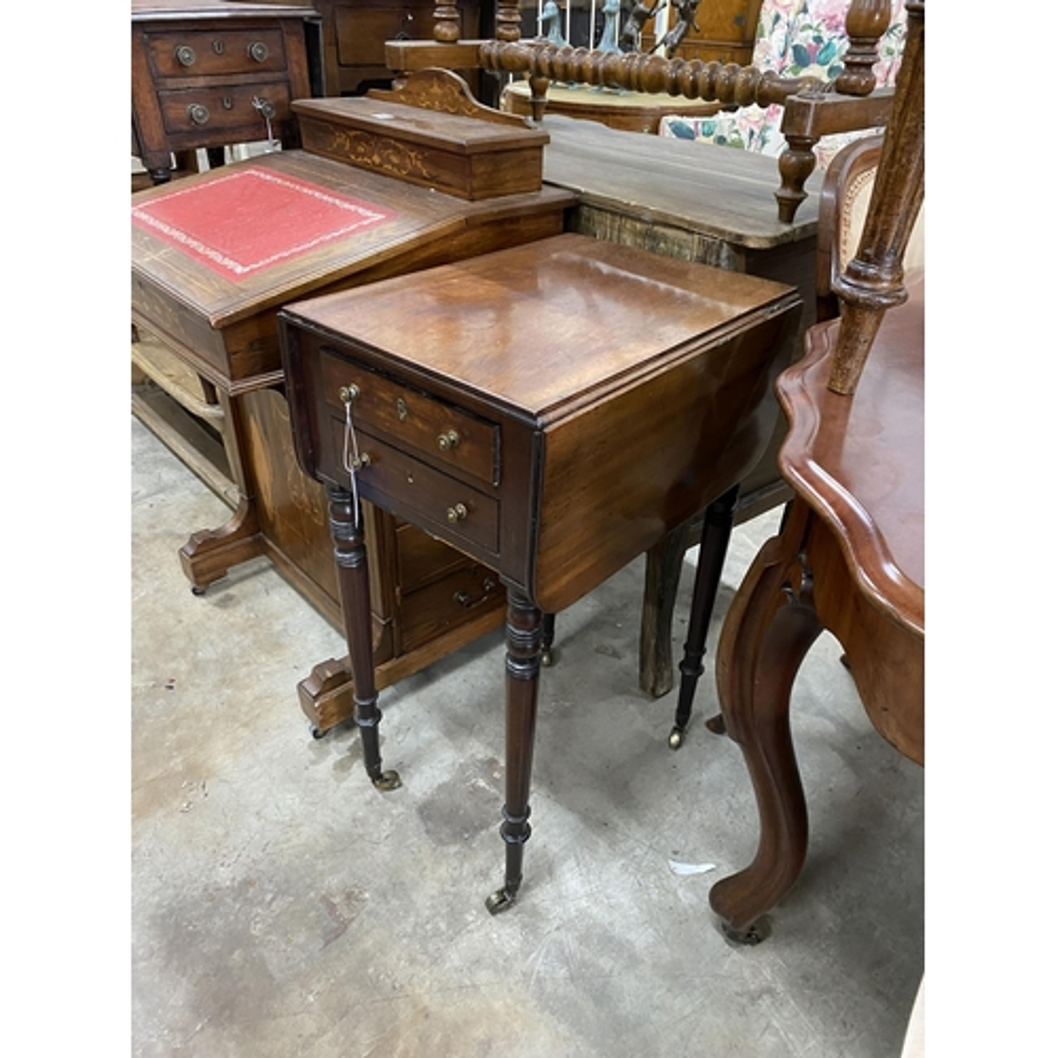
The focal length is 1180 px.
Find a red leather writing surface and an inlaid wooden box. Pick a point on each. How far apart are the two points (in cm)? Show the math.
Red leather writing surface: at (254, 219), depth ≈ 199.6 cm
Inlaid wooden box: at (426, 144), depth ≈ 204.4 cm
Difference across the image ≈ 31.9 cm
Depth difference = 204.4 − 199.6 = 4.8 cm
Distance = √(difference across the image² + depth difference²) = √(31.9² + 4.8²) = 32.3 cm
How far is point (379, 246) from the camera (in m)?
1.879
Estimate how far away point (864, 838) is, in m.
2.217
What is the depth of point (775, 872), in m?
1.889
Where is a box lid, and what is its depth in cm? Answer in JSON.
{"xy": [422, 125], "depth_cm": 210.2}
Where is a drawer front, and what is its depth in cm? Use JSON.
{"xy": [413, 417], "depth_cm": 165.2}
